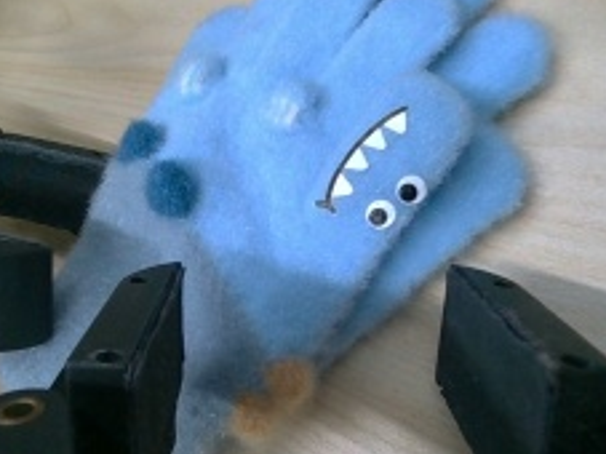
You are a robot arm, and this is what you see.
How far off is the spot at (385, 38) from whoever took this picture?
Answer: around 0.127 m
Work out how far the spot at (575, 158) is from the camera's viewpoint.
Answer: around 0.118 m
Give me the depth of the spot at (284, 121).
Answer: around 0.125 m
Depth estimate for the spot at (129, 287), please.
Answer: around 0.087 m
